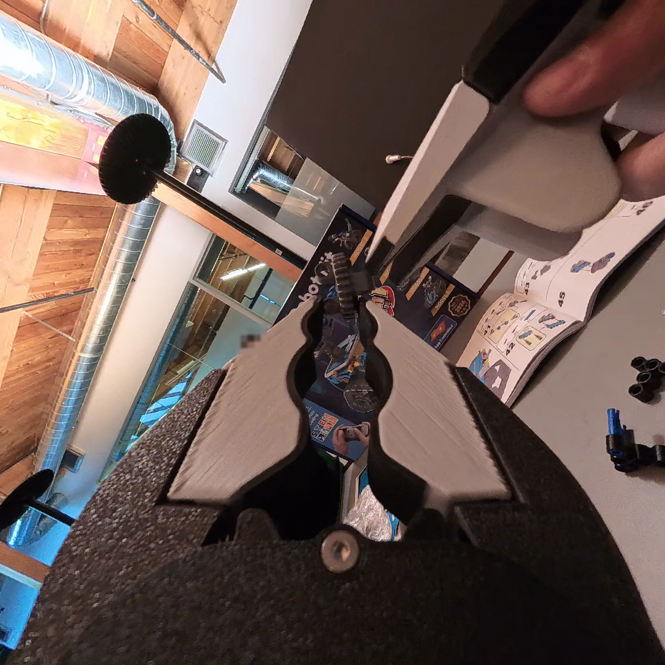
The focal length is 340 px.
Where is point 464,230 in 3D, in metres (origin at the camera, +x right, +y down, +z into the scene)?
(0.063, -0.048, 0.157)

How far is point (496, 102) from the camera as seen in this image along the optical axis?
97mm

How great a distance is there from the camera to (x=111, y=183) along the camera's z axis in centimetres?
147.3

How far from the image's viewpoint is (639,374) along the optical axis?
17.8cm

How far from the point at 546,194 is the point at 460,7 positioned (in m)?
0.419

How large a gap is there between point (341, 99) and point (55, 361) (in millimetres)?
5388

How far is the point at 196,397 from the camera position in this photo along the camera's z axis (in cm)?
8.6

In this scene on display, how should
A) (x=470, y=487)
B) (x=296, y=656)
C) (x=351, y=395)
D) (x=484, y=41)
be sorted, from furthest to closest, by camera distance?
(x=351, y=395), (x=484, y=41), (x=470, y=487), (x=296, y=656)

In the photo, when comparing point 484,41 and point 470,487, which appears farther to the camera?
point 484,41

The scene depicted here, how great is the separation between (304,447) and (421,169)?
0.095 metres

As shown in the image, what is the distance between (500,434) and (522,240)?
105mm

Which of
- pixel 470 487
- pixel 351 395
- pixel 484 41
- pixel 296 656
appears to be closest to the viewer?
pixel 296 656

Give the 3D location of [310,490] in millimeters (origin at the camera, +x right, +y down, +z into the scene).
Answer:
(-30, 221, 472)

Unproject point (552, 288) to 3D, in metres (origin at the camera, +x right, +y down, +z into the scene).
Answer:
(0.195, -0.039, 0.290)

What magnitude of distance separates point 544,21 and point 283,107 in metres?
0.505

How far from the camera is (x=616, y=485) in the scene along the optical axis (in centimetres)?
16.5

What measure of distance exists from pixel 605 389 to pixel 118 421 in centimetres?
572.9

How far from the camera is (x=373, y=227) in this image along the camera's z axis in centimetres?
42.0

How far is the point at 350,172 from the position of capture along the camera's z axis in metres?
0.471

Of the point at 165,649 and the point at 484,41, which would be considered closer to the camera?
the point at 165,649

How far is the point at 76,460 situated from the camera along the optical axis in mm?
5084

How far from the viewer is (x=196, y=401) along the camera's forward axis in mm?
85
